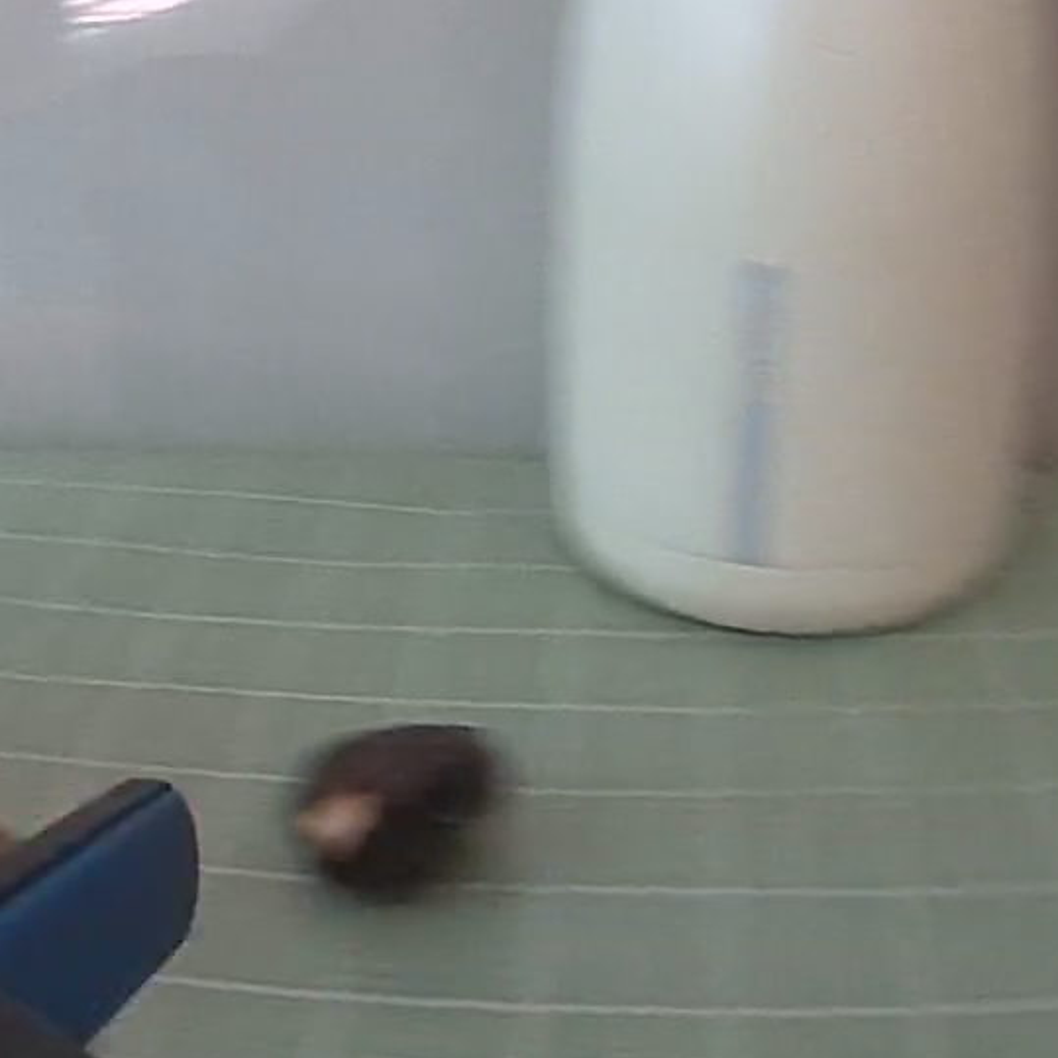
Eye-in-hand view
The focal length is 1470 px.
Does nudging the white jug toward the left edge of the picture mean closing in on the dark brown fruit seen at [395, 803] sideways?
Yes

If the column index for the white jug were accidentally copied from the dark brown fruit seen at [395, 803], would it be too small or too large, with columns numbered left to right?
Too small

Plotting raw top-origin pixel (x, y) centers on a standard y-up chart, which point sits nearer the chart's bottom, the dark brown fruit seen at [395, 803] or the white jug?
The white jug

